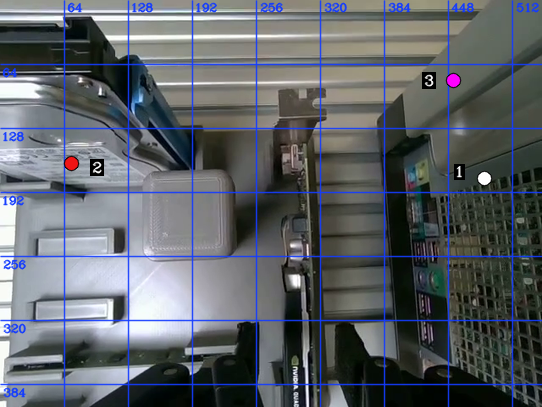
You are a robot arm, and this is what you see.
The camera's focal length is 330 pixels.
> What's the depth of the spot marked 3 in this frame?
About 156 mm
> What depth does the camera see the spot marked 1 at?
About 158 mm
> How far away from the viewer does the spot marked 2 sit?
About 171 mm
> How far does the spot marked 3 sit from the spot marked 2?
About 193 mm
